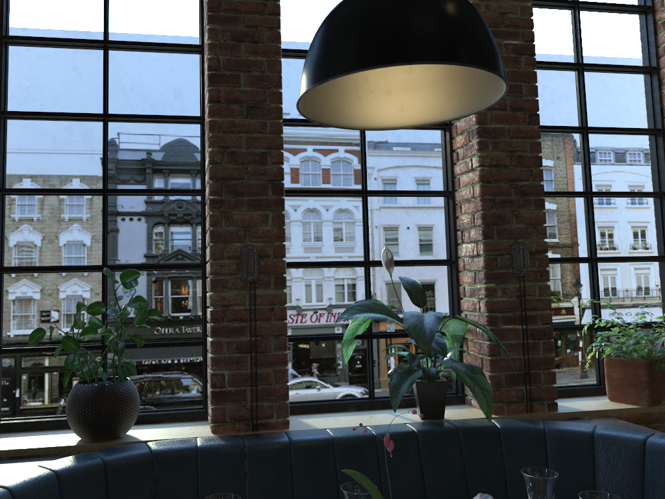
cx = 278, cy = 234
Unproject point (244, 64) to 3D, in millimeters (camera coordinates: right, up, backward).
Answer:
(-145, 724, -2436)

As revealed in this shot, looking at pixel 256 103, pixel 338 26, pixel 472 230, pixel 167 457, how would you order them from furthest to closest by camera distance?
pixel 472 230 > pixel 256 103 > pixel 167 457 > pixel 338 26

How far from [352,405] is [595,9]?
2.47 metres

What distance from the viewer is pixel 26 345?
2.46 metres

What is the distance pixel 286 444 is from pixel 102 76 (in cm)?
179

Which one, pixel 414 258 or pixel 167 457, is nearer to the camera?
pixel 167 457

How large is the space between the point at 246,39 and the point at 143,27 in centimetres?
56

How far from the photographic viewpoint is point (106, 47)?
261 cm

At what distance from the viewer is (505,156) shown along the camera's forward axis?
260 cm

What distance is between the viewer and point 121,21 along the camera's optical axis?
2655mm

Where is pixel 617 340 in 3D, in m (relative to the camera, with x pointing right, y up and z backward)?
(1.70, -0.53, -2.87)

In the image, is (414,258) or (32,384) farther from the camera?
(414,258)

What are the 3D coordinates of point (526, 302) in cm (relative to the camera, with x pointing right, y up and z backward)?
(111, -30, -255)

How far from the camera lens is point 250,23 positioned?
8.06ft

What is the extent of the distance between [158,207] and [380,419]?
135 cm

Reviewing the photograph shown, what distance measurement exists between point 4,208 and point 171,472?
4.39 ft

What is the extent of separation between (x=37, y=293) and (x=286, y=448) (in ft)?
4.12

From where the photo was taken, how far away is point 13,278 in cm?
247

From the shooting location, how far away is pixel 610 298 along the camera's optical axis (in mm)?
2955

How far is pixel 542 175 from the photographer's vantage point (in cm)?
263

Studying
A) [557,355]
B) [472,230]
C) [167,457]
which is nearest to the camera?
[167,457]

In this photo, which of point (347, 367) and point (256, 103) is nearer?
point (256, 103)

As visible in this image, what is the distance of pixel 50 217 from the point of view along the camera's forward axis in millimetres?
2524
